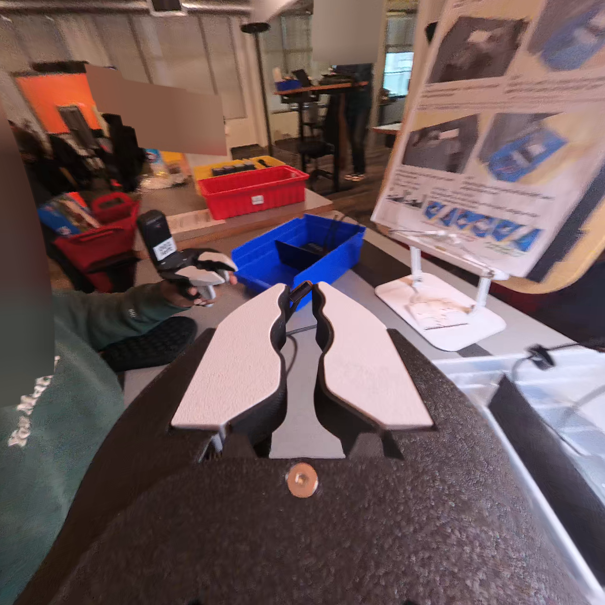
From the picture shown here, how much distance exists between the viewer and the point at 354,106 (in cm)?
322.9

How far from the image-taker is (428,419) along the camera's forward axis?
0.06 meters

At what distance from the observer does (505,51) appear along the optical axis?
0.34 m

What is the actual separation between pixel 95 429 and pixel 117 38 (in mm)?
7275

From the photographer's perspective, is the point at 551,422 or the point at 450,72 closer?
the point at 551,422

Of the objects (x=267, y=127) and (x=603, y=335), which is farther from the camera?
(x=267, y=127)

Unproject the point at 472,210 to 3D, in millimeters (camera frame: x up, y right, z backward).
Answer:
(141, 261, -390)

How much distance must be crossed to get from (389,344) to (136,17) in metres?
7.57

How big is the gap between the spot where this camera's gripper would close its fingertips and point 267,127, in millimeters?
5367

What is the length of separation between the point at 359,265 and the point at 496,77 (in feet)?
1.41

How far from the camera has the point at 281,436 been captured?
1.212 feet

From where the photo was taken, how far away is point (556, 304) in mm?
1505

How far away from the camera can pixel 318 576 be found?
0.127 ft

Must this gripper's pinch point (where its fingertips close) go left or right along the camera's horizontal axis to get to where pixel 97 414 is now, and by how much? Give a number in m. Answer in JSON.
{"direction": "left", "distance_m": 0.292}

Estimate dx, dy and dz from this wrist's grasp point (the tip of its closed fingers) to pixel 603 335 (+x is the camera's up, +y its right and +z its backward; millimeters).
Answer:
(-184, 1595, -1200)

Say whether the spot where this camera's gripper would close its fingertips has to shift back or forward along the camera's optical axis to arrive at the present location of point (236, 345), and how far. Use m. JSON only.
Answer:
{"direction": "back", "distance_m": 0.057}

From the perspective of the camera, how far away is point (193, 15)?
16.288 ft

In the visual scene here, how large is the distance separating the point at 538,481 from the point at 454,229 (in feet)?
1.15

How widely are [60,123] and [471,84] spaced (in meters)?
5.91

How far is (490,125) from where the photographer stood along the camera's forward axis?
359mm

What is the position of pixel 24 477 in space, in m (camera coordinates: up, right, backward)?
(-0.175, -0.278, -0.254)

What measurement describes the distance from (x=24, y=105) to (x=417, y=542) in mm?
6659

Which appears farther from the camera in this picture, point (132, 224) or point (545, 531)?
point (132, 224)

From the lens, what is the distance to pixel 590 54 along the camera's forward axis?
27.7 centimetres

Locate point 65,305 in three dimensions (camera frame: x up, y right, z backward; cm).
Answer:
(-0.5, -43.7, -46.8)

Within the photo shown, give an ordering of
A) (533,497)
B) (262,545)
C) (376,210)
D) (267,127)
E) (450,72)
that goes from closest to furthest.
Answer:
(262,545) < (533,497) < (450,72) < (376,210) < (267,127)

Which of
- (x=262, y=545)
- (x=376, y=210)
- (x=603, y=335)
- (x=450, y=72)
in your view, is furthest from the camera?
(x=603, y=335)
